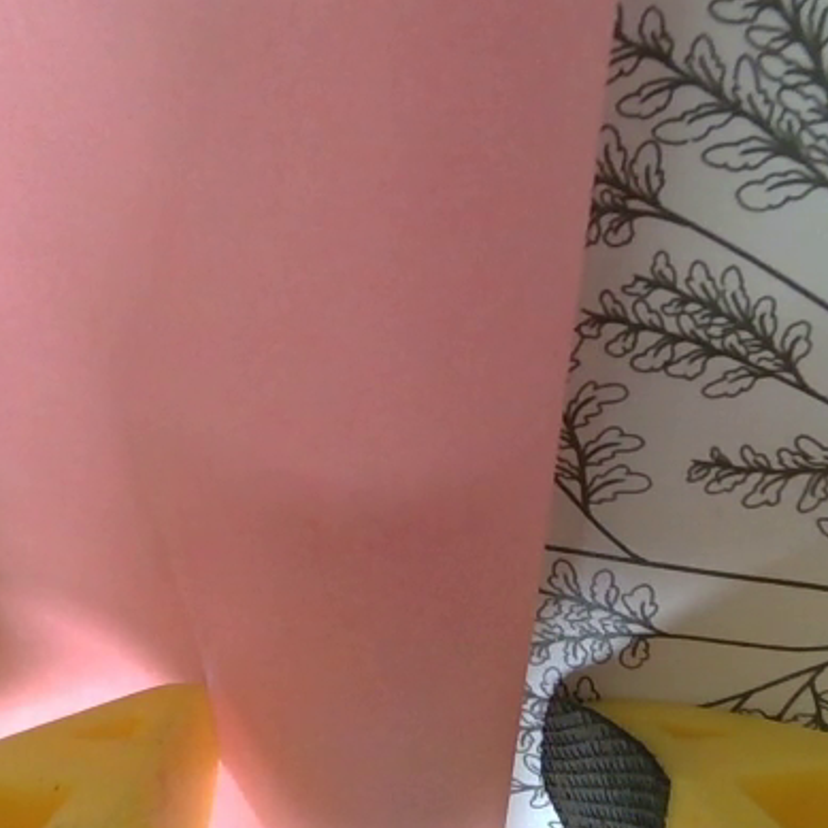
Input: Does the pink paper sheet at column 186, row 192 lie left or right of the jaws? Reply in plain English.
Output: Left, I think.
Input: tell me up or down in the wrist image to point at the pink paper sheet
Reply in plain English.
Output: Up, in the image.
